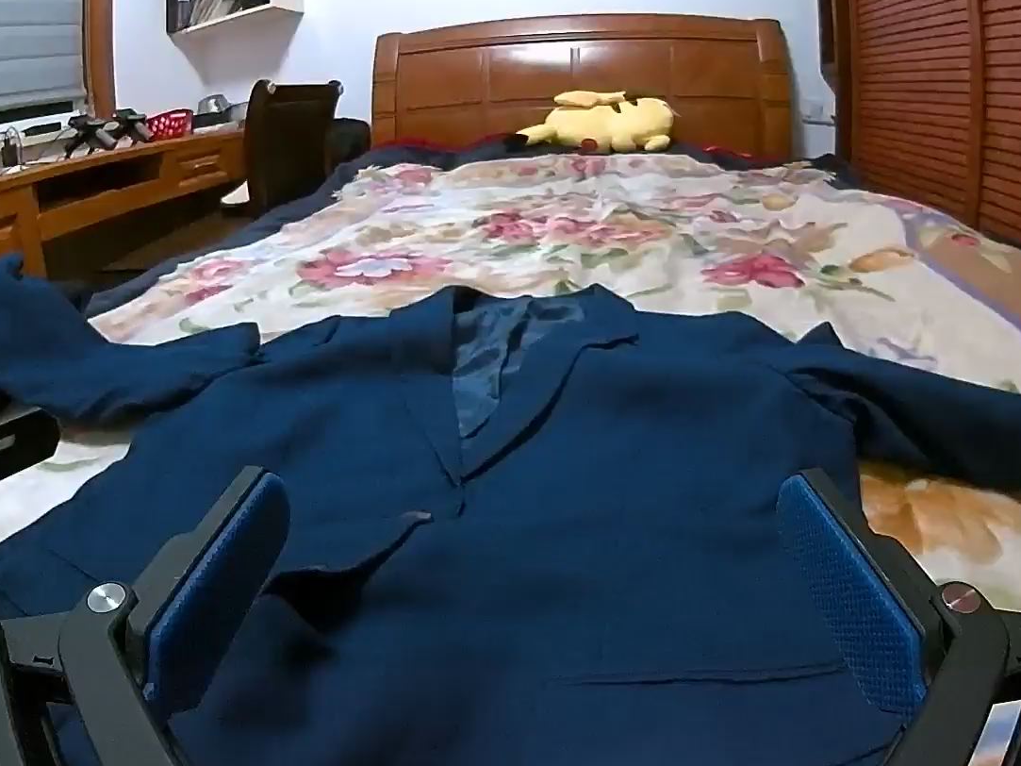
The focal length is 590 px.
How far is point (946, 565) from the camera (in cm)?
21.4
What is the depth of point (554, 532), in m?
0.267
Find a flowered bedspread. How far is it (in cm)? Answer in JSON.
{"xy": [675, 232], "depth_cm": 89.4}
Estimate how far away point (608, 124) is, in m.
1.618
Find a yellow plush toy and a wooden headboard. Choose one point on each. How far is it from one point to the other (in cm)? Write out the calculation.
Yellow plush toy: pixel (601, 122), depth: about 162.5 cm
Wooden headboard: pixel (454, 83), depth: about 183.9 cm
Gap across the image: about 50.5 cm
Depth gap = 183.9 - 162.5 = 21.4 cm
Straight-line distance = sqrt(gap across the image^2 + depth gap^2) = sqrt(50.5^2 + 21.4^2) = 54.8 cm
